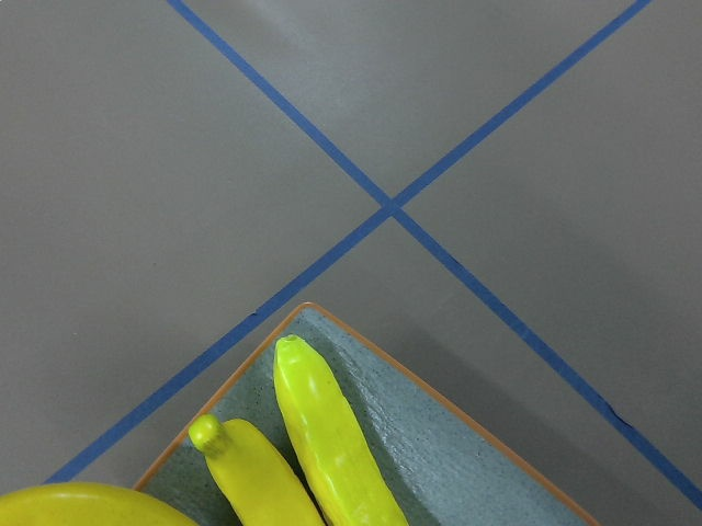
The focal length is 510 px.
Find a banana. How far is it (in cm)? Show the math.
Position in the image: (252, 473)
Endpoints: (225, 494), (282, 457)
Size in pixels = √((282 − 225)² + (494 − 457)²) = 68 px
True size ≈ 3.2 cm
Distance from the camera = focal length × true size / size in pixels = 510 × 3.2 / 68 = 24.0 cm
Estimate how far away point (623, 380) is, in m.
0.359
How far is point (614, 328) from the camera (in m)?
0.373
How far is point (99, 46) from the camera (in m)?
0.455
